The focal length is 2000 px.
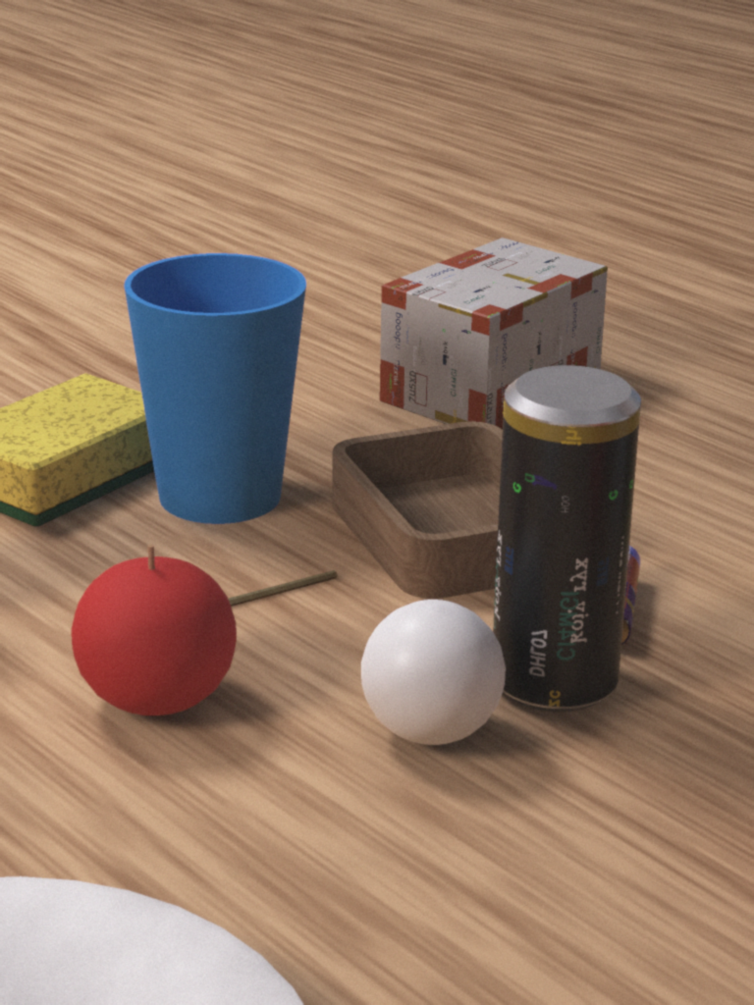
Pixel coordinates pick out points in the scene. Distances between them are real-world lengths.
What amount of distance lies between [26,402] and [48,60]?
852 mm

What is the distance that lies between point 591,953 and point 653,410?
0.471 metres

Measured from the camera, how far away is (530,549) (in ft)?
2.564

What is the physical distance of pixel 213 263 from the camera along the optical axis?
0.976 meters

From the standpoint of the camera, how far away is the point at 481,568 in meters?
0.900

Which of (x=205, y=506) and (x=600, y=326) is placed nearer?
(x=205, y=506)

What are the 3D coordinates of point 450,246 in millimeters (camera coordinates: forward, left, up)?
(1337, -49, 171)

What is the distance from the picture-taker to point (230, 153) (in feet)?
5.005

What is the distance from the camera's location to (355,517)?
0.948 metres

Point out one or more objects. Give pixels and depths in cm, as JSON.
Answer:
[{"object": "sponge", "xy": [71, 448], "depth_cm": 96.0}, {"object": "tray", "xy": [430, 499], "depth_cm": 98.3}]

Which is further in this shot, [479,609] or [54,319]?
[54,319]

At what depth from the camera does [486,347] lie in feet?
3.396

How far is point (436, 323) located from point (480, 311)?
0.029 metres

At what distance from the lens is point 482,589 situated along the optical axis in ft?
2.969

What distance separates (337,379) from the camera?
3.696ft

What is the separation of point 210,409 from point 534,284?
23.0 centimetres

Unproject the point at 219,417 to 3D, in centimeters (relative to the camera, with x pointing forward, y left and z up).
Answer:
(93.0, 7.3, 4.0)

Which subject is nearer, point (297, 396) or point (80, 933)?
point (80, 933)
